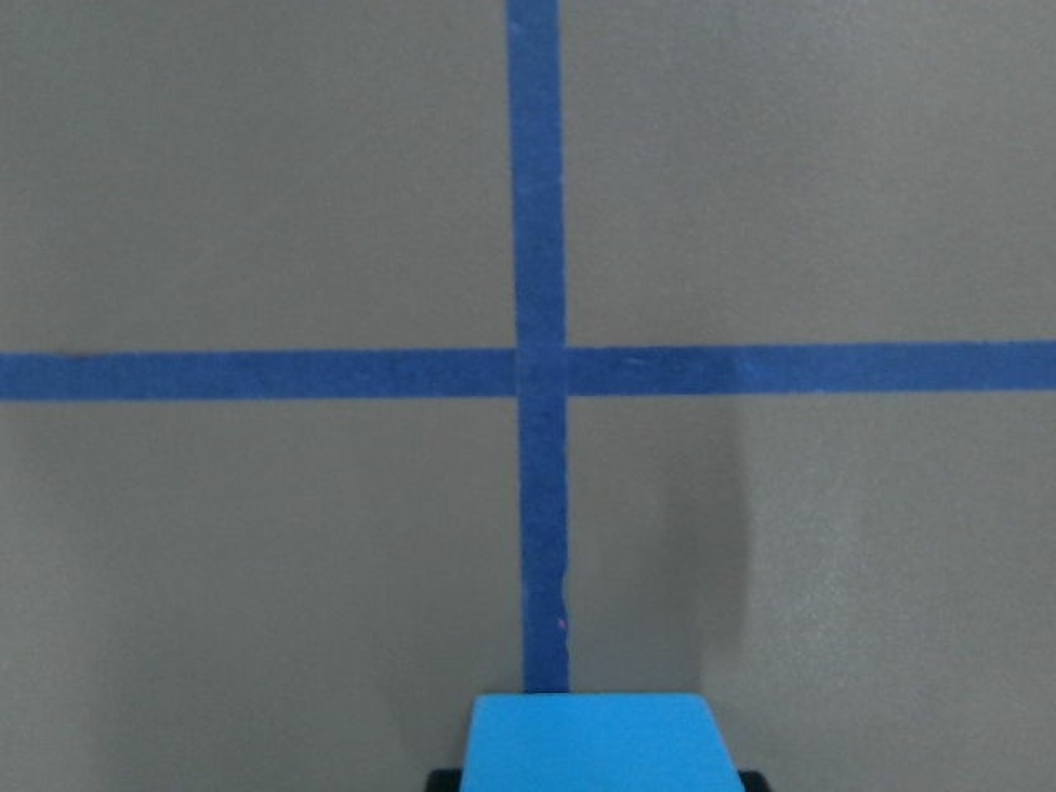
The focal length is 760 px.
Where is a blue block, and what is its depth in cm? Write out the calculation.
Location: (596, 741)
Edges: (469, 743), (723, 743)
Span in pixels = 723 - 469 = 254 px
Actual span ≈ 4.8 cm
Distance from the camera = focal length × actual span / span in pixels = 760 × 4.8 / 254 = 14.4 cm
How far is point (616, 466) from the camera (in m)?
0.16
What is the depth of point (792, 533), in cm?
15.9
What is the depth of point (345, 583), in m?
0.16
